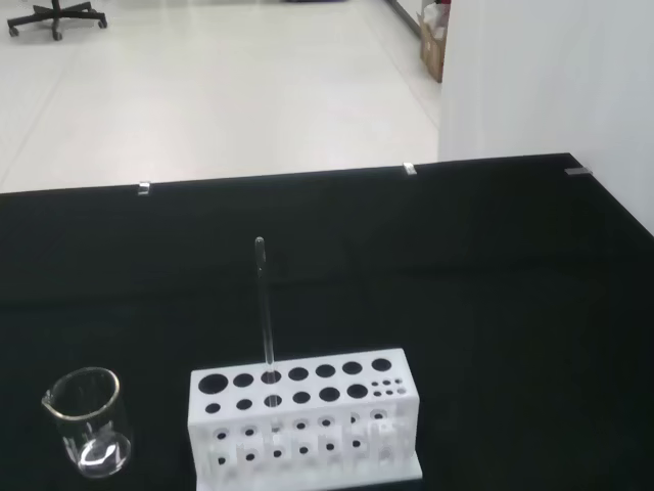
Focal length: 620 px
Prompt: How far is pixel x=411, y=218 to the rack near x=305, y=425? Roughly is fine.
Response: roughly 504 mm

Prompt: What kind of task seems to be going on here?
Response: Handling laboratory glassware

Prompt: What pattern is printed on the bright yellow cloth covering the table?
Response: The cloth covering the table is black, not yellow, and it looks plain.

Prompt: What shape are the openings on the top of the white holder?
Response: The openings are round.

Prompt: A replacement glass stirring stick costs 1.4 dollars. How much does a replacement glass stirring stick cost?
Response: It costs 1.4 dollars.

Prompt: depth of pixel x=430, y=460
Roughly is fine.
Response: roughly 669 mm

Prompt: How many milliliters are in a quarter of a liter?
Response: 250 milliliters

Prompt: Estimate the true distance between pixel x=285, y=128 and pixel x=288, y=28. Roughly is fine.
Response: roughly 1623 mm

